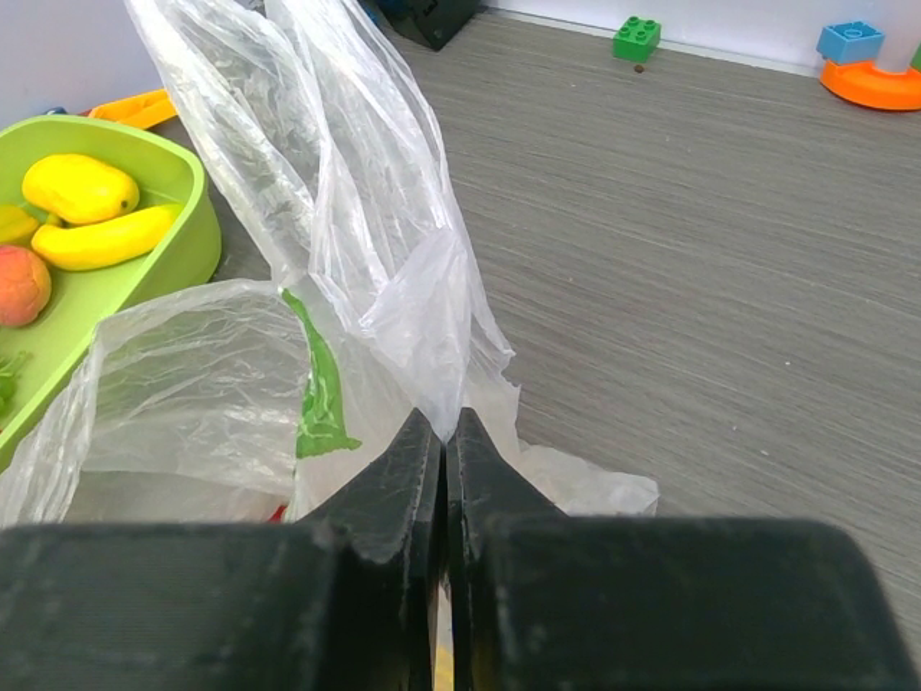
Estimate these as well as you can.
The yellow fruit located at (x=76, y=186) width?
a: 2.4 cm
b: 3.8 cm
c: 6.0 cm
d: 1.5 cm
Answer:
c
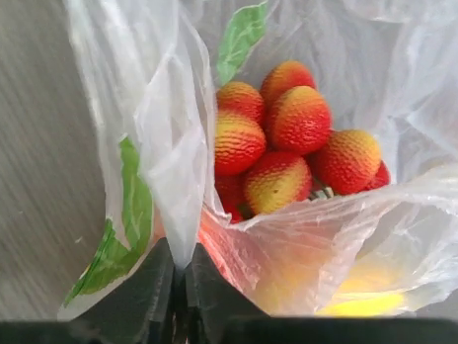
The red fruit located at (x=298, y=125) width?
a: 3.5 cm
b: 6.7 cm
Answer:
a
